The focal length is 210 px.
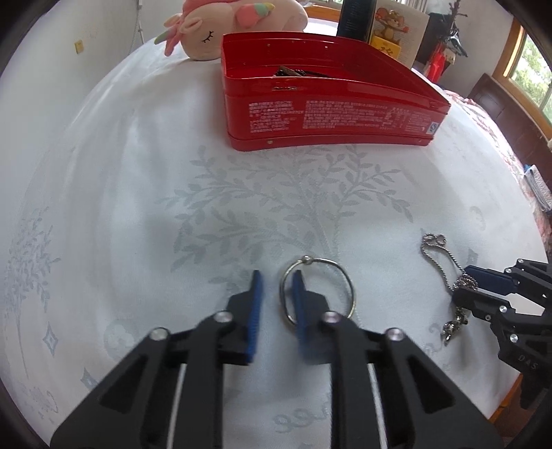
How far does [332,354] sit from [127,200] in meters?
0.178

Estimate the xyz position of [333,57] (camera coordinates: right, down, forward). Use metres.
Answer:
(0.099, -0.299, 0.276)

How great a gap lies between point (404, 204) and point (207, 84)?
28.7 centimetres

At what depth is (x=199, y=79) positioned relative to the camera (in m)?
0.248

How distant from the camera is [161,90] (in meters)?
0.237

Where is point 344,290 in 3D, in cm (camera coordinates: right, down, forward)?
(4.1, 3.9, 12.1)

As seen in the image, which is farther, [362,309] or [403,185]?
[403,185]

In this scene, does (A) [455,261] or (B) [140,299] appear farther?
(A) [455,261]

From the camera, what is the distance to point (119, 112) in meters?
0.214

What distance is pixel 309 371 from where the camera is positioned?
3.84 inches

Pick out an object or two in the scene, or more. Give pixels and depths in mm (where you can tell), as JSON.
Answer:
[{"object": "white tablecloth", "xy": [121, 180], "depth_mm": 154}, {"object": "red tin box", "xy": [328, 114], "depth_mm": 153}, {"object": "silver ring", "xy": [317, 292]}]

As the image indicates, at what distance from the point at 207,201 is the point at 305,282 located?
8.7 centimetres

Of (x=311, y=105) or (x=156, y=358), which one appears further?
(x=311, y=105)

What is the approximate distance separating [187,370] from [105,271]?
0.119 metres

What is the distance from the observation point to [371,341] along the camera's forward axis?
6.8 cm

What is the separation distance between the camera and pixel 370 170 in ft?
0.562

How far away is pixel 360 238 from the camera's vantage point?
13.8 centimetres

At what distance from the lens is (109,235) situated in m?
0.129
